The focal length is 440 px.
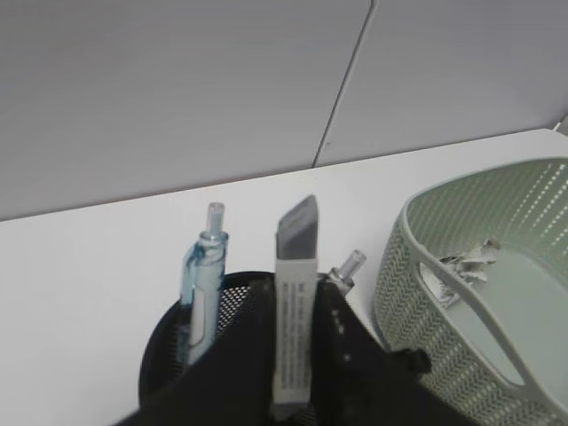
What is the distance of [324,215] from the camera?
354mm

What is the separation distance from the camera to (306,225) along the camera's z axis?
0.102 meters

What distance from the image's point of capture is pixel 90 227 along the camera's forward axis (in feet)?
0.960

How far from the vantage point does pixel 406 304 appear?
243 mm

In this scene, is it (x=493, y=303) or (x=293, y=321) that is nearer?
(x=293, y=321)

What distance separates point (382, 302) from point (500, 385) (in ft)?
0.285

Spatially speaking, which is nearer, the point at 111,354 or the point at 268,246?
the point at 111,354

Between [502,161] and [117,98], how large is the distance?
0.406 m

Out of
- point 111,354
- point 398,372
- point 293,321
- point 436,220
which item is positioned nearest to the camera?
point 398,372

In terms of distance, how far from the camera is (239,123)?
1.055 feet

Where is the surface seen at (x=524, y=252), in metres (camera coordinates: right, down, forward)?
(0.193, 0.046, 0.355)

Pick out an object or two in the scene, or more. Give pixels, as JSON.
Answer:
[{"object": "blue pen", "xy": [202, 284]}]

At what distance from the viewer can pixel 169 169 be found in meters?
0.316

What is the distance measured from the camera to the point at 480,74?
1.400ft

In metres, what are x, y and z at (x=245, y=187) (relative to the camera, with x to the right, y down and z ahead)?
(-0.032, -0.007, 0.355)

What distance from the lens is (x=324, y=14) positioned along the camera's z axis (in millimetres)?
289

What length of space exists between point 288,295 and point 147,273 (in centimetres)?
19.4

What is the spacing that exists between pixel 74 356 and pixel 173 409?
0.200 meters
